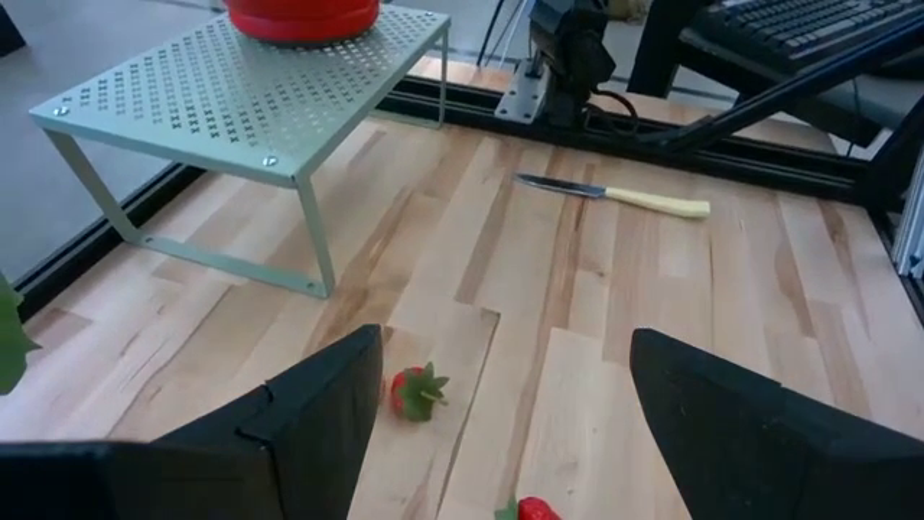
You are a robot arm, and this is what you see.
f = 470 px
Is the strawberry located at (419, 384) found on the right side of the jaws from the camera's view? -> nope
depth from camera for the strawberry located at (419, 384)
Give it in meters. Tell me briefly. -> 0.317 meters, roughly.
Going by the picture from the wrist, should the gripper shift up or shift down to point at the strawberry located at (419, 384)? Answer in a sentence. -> Move the hand down.
